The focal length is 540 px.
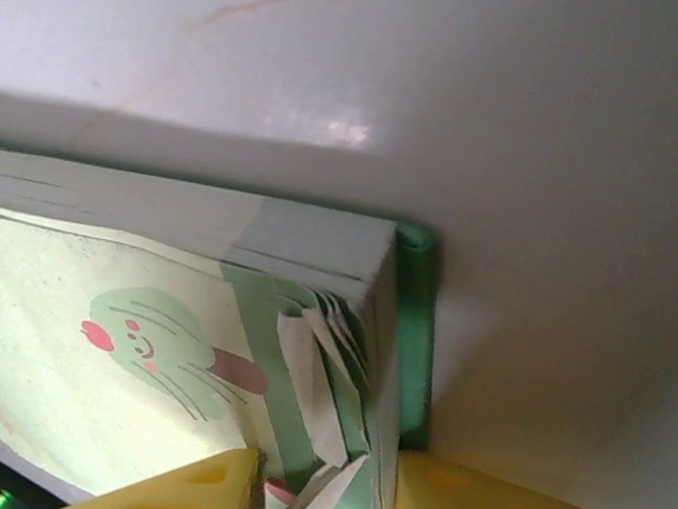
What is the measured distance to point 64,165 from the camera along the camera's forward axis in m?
0.078

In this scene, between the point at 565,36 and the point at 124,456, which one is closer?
the point at 565,36

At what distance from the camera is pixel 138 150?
7.4 centimetres

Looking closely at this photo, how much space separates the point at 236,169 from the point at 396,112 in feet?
0.077

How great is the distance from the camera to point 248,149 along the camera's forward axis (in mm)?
65

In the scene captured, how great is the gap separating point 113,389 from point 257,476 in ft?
0.103

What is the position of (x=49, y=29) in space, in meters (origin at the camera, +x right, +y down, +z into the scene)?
(-0.037, -0.028, 0.067)

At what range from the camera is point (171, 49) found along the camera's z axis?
61 mm

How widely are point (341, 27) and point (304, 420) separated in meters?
0.047

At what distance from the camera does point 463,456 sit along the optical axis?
84mm

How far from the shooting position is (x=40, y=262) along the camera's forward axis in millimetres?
77

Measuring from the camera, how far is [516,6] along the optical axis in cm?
4.4

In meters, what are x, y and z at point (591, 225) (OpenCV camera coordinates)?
(0.024, -0.003, 0.052)

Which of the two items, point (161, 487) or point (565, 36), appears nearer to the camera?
point (565, 36)

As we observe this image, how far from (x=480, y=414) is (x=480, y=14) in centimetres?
5.3

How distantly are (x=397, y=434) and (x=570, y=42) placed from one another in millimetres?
57

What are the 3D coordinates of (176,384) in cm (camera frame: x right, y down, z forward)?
(-2.5, 2.0, 8.2)

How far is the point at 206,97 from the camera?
6.3 cm

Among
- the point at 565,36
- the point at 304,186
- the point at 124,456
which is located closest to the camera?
the point at 565,36

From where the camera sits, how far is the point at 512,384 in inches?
2.73

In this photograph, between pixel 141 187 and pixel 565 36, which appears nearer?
pixel 565 36

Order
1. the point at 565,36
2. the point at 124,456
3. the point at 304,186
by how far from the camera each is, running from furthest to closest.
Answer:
the point at 124,456
the point at 304,186
the point at 565,36

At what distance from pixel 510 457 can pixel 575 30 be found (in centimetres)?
6.0
